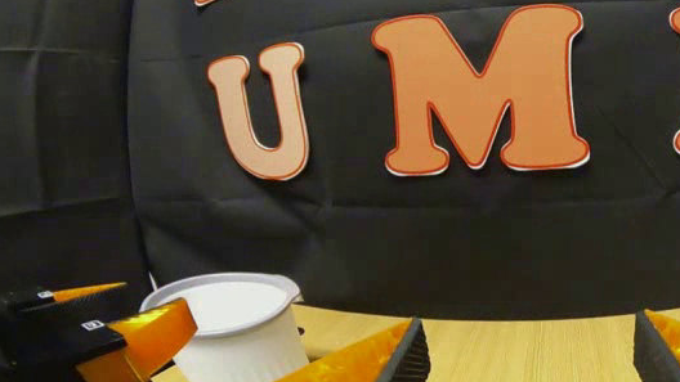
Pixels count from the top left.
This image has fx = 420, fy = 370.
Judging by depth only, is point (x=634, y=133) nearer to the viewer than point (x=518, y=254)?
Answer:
Yep.
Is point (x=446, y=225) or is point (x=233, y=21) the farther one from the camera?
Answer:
Point (x=233, y=21).
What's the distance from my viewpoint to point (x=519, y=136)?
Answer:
677 millimeters.
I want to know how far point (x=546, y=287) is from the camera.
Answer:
736 millimeters.
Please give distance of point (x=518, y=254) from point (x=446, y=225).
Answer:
151 millimeters.
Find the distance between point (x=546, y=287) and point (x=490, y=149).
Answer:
331 millimeters.
